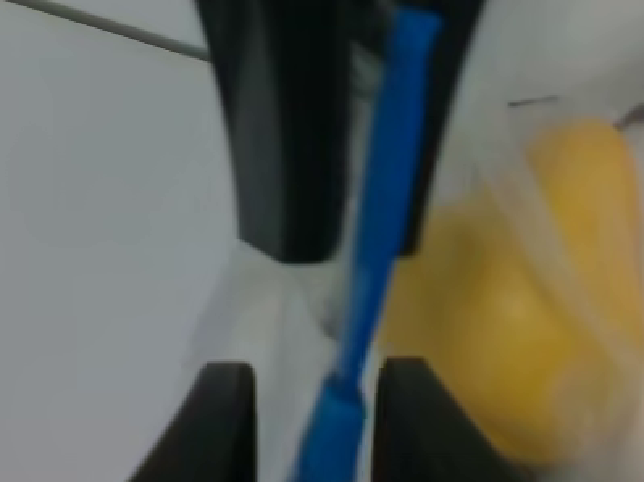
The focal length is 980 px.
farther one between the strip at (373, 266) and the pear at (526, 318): the pear
